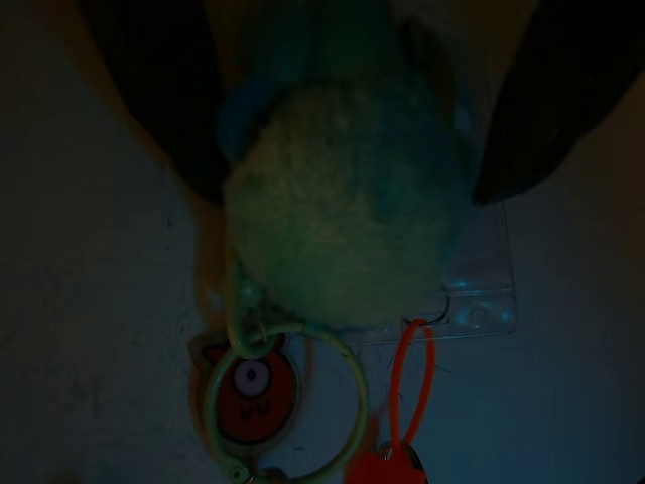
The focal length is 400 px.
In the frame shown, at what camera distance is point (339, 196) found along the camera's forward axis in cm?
7.6

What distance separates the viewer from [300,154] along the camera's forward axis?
7.6 cm

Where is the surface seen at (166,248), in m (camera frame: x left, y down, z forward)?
(0.039, 0.000, 0.099)

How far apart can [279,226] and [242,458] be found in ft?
0.212

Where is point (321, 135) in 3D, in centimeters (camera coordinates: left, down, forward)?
(0.0, -2.2, 7.6)

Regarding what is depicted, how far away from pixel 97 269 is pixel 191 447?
0.163 feet

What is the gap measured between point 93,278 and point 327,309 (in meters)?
0.055

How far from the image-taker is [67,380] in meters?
0.088

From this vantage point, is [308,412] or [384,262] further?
[308,412]

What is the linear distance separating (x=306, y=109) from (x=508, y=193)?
0.050 metres

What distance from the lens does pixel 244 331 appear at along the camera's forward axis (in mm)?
99

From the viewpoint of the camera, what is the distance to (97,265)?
92mm

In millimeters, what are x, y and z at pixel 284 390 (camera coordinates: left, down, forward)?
(11, 39, 111)

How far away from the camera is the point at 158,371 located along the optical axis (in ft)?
0.321

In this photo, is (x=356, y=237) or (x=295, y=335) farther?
(x=295, y=335)

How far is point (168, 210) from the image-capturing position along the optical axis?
9.9cm

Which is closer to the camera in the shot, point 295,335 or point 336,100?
point 336,100

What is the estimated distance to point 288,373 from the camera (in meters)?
0.112

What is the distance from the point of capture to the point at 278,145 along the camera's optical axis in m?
0.077

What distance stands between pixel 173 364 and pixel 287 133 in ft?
0.209
